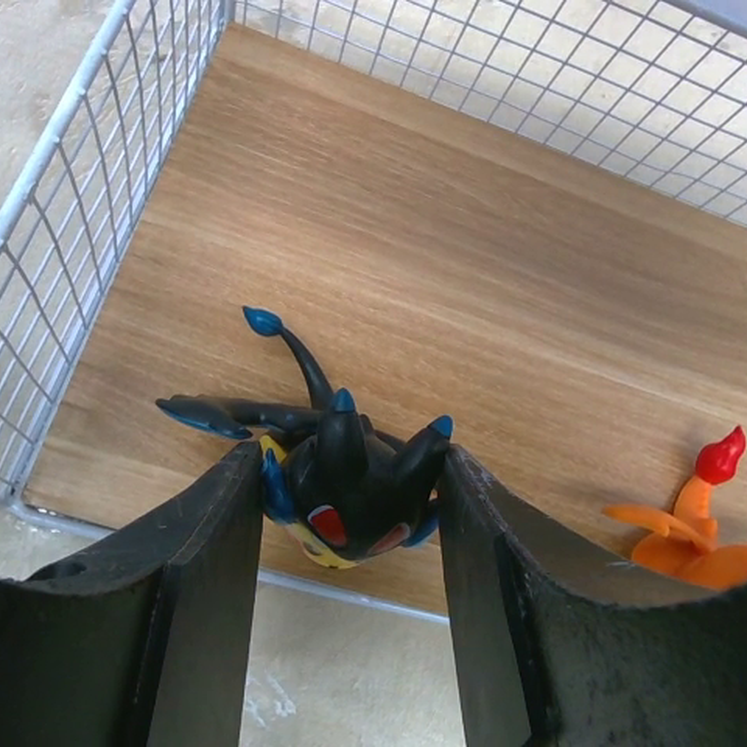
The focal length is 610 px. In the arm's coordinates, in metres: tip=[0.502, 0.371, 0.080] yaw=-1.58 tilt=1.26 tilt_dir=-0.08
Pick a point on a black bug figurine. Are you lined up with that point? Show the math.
Black bug figurine: pixel (349, 486)
Where the gripper would land if lowered vertically: (350, 456)
Error right in the picture ≈ -0.004 m
Error up in the picture ≈ -0.011 m
Picture right, in the arm's axes = (cos(yaw), sin(yaw)) = (cos(-1.58), sin(-1.58)) = (-0.009, -1.000)
Picture up, in the arm's axes = (-sin(yaw), cos(yaw)) = (1.000, -0.009)
Move = error right × picture right + error up × picture up = -0.004 × (-0.009, -1.000) + (-0.011) × (1.000, -0.009) = (-0.011, 0.004) m
New position = tip + move = (0.502, 0.371) + (-0.011, 0.004) = (0.491, 0.375) m
Length of the move = √((-0.011)² + 0.004²) = 0.012 m
Lined up (within 0.02 m)? 0.012 < 0.02, so yes
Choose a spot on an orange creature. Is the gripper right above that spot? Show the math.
Orange creature: pixel (680, 548)
Where the gripper would land if lowered vertically: (350, 456)
Error right in the picture ≈ 0.109 m
Error up in the picture ≈ -0.017 m
Picture right, in the arm's axes = (cos(yaw), sin(yaw)) = (cos(-1.58), sin(-1.58)) = (-0.009, -1.000)
Picture up, in the arm's axes = (-sin(yaw), cos(yaw)) = (1.000, -0.009)
Move = error right × picture right + error up × picture up = 0.109 × (-0.009, -1.000) + (-0.017) × (1.000, -0.009) = (-0.018, -0.109) m
New position = tip + move = (0.502, 0.371) + (-0.018, -0.109) = (0.484, 0.262) m
Length of the move = √((-0.018)² + (-0.109)²) = 0.110 m
Lined up (within 0.02 m)? 0.110 ≥ 0.02, so no
